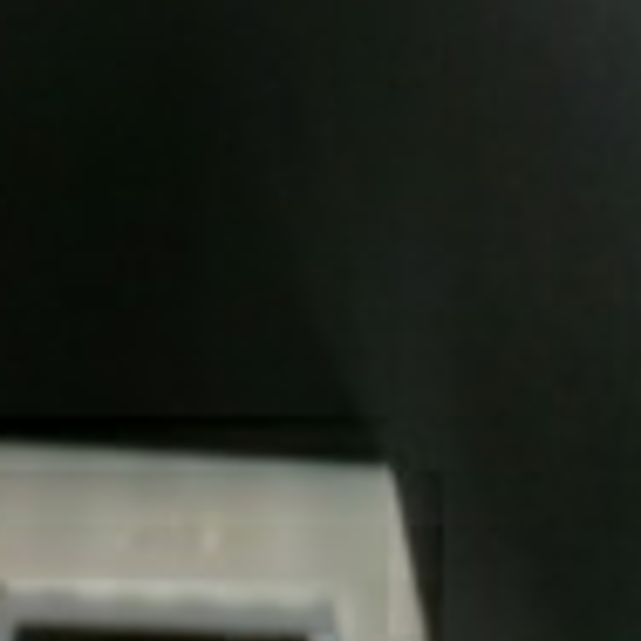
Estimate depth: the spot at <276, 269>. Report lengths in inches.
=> 3.4 inches.
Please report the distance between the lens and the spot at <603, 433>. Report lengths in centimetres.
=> 9.1 centimetres.
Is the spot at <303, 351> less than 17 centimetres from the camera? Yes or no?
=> Yes.
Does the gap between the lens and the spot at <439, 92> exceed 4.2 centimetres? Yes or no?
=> Yes.
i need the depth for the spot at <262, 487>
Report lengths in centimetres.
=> 8.7 centimetres.
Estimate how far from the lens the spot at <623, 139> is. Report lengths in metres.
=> 0.087 metres.
